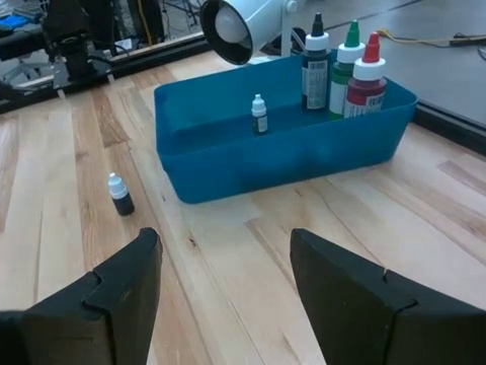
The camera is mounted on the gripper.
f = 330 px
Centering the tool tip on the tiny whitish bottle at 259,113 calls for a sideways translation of sixty-nine millimetres to the right.
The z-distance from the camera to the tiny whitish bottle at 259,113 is four hundred fifteen millimetres.
